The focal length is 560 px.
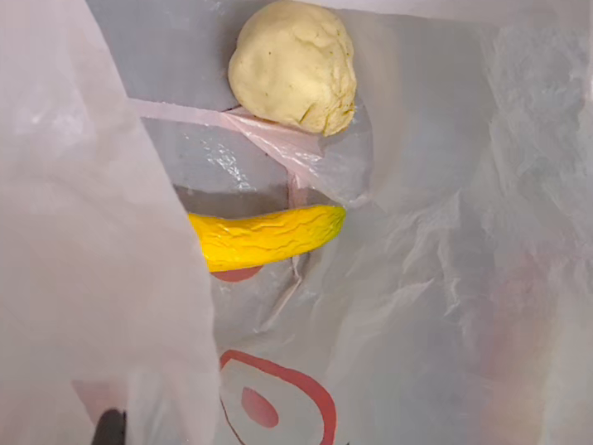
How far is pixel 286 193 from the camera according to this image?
0.377 meters

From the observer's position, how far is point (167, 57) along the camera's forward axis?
1.066ft

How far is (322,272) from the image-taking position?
36.0 cm

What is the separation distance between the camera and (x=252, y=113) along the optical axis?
0.345 m

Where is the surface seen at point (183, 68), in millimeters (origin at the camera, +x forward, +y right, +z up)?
(332, -70, 89)

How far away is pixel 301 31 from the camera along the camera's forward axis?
316mm

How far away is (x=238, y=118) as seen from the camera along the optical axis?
35.4 cm

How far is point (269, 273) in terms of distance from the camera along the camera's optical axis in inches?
14.27

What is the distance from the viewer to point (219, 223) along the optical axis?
32.2 centimetres

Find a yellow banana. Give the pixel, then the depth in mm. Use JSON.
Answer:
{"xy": [270, 239], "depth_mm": 335}

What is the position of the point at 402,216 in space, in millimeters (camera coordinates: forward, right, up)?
(357, 55, 6)
